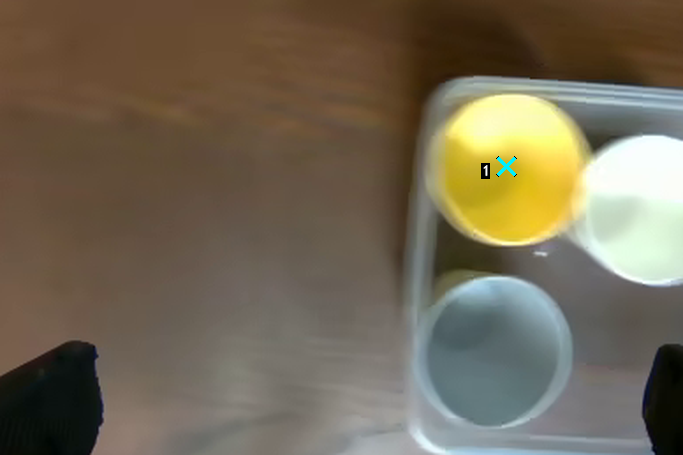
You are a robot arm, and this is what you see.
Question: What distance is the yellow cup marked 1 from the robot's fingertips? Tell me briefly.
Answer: The Euclidean distance from the gripper fingertips to the yellow cup marked 1 is 21.8 cm.

